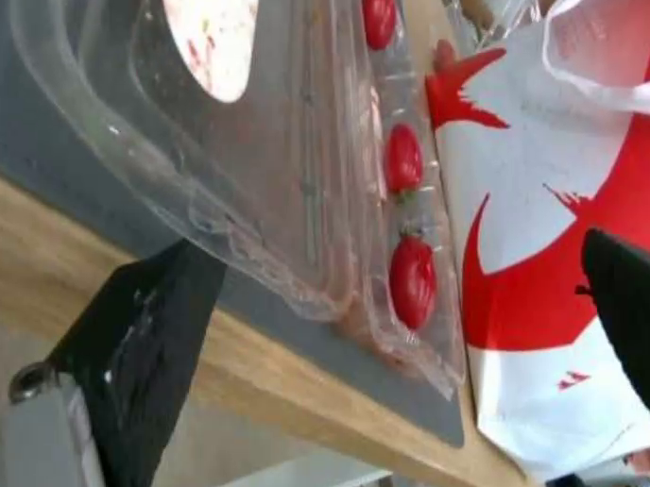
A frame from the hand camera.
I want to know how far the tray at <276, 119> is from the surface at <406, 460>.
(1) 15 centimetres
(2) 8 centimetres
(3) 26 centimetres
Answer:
1
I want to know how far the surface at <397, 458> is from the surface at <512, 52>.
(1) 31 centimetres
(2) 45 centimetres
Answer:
1
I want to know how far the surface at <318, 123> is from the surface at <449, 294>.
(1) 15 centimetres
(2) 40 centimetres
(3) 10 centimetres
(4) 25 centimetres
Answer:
1
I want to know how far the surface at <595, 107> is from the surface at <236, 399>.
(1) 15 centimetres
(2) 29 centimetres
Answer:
2
